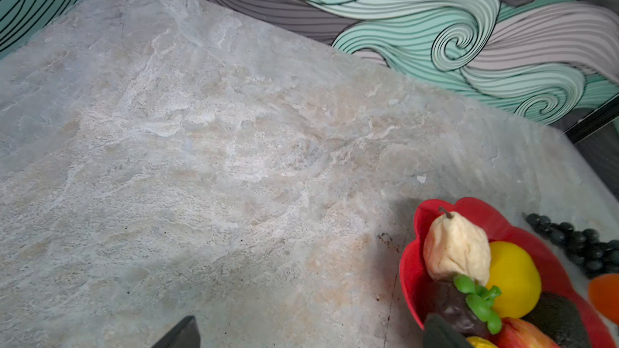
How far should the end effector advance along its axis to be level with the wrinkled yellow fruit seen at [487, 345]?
0.060 m.
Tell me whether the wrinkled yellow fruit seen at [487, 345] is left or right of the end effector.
Right.
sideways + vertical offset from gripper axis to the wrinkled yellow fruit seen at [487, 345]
Right: 0.142 m / down: 0.109 m.
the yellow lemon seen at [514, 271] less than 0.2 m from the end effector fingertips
No.
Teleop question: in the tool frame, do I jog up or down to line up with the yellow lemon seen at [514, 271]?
Down.
